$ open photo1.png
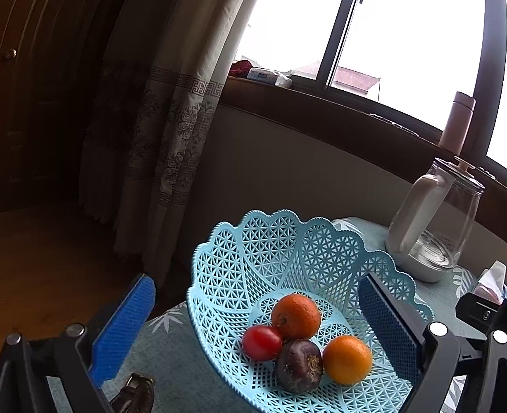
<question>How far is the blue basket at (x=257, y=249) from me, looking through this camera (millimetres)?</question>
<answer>241</answer>
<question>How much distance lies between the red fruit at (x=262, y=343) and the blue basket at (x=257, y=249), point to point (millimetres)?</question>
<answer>99</answer>
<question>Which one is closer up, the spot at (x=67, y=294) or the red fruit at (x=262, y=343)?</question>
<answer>red fruit at (x=262, y=343)</answer>
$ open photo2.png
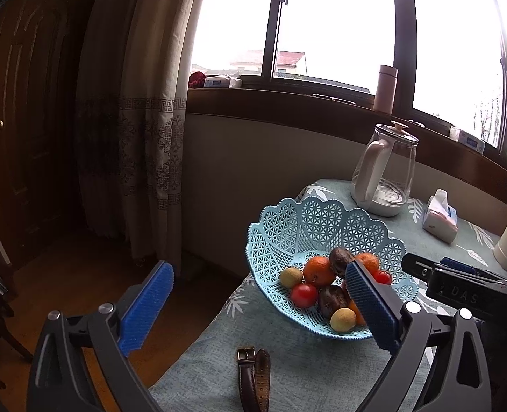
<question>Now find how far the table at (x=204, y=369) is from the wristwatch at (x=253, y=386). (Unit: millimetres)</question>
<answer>49</answer>
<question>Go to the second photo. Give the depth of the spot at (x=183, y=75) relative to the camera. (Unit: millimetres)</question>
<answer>682</answer>
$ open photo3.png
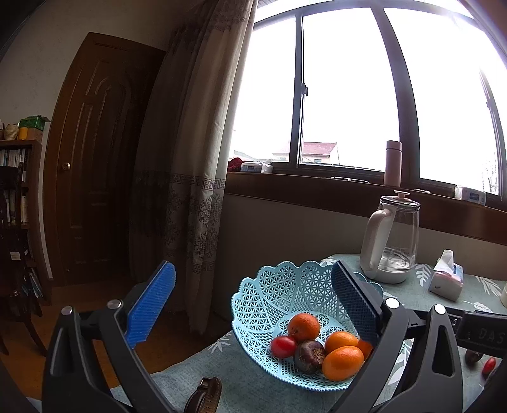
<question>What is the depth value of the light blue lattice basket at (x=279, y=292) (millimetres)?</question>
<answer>267</answer>
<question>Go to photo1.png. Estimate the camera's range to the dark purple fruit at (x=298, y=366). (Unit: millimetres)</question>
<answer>138</answer>
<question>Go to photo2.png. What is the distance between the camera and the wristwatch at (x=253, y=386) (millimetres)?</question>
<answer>124</answer>
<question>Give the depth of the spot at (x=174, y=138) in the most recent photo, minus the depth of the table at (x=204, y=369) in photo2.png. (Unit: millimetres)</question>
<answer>984</answer>
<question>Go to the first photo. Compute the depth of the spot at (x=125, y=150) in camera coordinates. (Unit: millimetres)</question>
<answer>1094</answer>
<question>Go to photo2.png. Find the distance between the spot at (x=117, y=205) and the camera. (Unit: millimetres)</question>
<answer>1105</answer>
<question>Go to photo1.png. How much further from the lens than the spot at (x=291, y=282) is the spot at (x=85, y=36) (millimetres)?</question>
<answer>695</answer>
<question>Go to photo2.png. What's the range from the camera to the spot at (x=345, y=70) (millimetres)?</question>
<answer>653</answer>
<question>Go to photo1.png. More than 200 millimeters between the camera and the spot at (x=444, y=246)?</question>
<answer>yes</answer>
